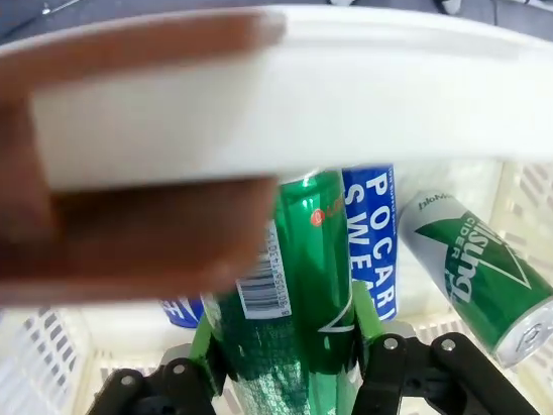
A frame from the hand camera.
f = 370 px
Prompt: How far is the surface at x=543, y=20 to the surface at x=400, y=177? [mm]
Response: Approximately 1349 millimetres.

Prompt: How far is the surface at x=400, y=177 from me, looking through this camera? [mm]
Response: Around 260 millimetres.

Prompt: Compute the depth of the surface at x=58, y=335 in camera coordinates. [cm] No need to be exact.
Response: I'd say 23 centimetres.

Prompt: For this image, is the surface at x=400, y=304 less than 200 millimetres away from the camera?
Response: no

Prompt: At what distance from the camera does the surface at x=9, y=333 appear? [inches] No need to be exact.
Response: Looks like 7 inches.

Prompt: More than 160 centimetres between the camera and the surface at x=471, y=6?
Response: no

